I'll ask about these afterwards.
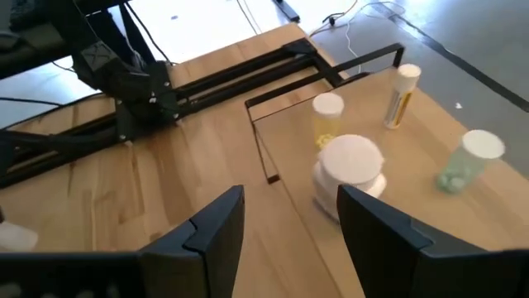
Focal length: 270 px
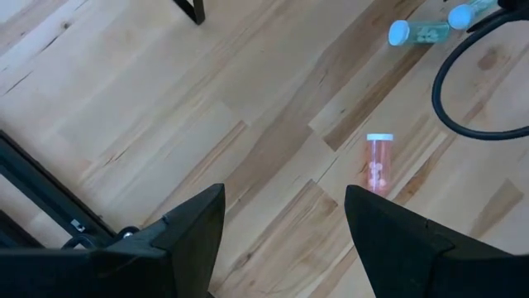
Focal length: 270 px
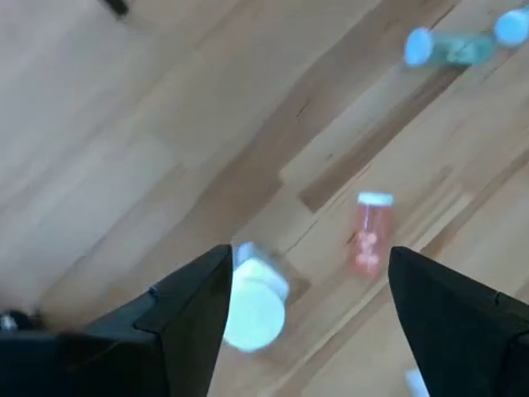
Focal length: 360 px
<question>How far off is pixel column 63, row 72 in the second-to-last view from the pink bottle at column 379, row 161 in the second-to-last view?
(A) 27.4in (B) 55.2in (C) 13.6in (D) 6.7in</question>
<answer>(C) 13.6in</answer>
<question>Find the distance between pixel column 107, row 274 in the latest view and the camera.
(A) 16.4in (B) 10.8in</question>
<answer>(B) 10.8in</answer>
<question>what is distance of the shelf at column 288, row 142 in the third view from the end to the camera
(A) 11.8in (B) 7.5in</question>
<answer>(A) 11.8in</answer>
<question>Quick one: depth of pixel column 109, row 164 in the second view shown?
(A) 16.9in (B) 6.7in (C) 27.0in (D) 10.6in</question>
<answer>(D) 10.6in</answer>
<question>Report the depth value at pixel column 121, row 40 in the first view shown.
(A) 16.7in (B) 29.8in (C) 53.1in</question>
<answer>(B) 29.8in</answer>
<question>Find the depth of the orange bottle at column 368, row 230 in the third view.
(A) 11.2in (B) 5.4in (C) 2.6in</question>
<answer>(A) 11.2in</answer>
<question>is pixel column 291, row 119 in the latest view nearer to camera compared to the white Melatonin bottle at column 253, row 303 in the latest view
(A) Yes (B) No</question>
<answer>(B) No</answer>
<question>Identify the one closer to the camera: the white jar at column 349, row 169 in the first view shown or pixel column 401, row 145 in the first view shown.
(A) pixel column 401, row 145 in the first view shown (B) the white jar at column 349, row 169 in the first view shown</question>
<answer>(B) the white jar at column 349, row 169 in the first view shown</answer>
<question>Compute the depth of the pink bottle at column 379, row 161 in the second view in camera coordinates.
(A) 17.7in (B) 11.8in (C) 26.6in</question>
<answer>(B) 11.8in</answer>
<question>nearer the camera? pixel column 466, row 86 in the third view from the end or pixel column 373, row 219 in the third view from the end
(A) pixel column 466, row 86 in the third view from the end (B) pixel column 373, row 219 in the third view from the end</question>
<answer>(B) pixel column 373, row 219 in the third view from the end</answer>
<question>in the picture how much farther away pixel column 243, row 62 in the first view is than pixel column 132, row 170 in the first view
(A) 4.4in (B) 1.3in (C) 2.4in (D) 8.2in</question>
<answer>(A) 4.4in</answer>
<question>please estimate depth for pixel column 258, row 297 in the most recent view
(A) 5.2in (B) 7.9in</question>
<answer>(B) 7.9in</answer>
